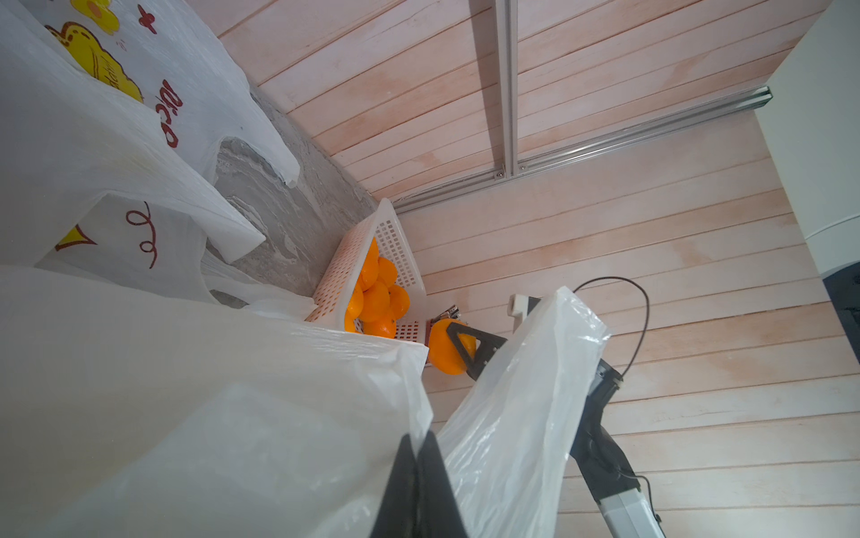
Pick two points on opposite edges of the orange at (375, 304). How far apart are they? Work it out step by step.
Real span ≈ 6.9 cm
Edge pixels: (372, 321), (380, 282)
Apparent span = sqrt((380 - 372)^2 + (321 - 282)^2) = 40 px
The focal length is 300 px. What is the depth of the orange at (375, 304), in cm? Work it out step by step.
Depth = focal length * real span / apparent span = 300 * 6.9 / 40 = 51.8 cm
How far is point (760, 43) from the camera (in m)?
0.58
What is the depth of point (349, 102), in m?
0.55
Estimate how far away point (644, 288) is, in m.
0.71
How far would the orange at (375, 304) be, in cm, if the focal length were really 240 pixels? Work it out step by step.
Depth = focal length * real span / apparent span = 240 * 6.9 / 40 = 41.4 cm
